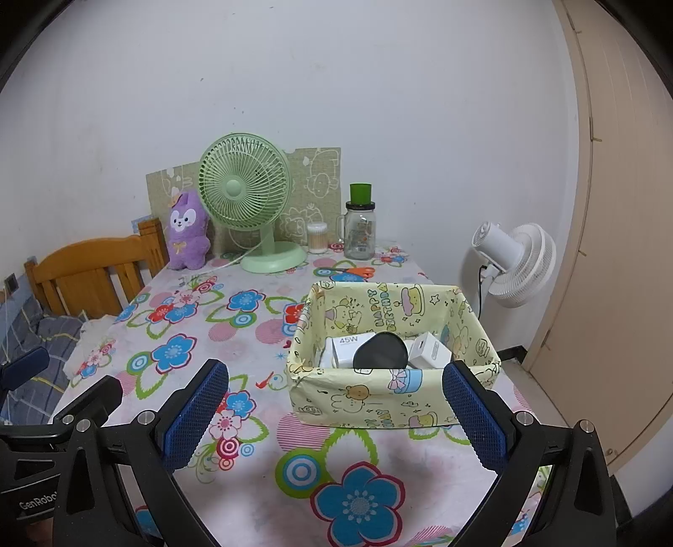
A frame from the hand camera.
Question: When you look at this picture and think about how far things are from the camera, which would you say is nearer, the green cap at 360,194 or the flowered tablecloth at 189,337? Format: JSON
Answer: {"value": "flowered tablecloth"}

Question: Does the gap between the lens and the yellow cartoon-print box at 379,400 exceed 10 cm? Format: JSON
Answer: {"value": true}

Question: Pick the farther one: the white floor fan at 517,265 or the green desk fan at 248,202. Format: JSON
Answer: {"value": "white floor fan"}

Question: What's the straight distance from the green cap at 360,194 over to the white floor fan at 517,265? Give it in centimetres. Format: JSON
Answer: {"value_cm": 51.4}

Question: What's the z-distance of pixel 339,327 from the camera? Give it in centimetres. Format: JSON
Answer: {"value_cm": 35.8}

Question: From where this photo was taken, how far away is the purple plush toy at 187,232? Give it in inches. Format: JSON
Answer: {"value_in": 23.6}

